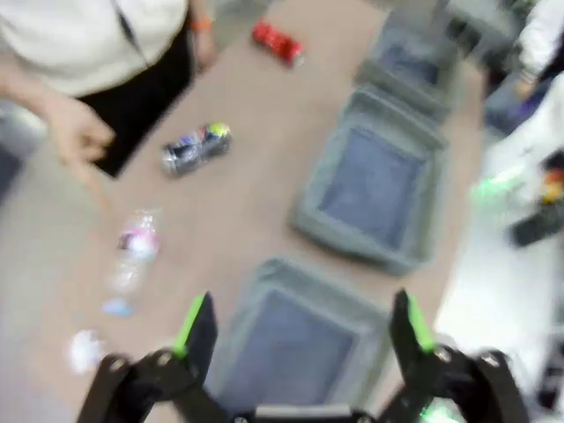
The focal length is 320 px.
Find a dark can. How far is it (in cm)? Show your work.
Pixel: (206, 143)
Opposite edges: (163, 165), (230, 132)
Apparent span = √((230 - 163)² + (165 - 132)²) = 75 px
Real span ≈ 12.1 cm
Distance from the camera = focal length · real span / apparent span = 320 · 12.1 / 75 = 51.6 cm
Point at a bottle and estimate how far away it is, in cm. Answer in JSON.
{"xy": [137, 247], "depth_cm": 42.0}
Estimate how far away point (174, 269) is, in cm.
46.6
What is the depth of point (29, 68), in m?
0.33
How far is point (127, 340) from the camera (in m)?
0.42
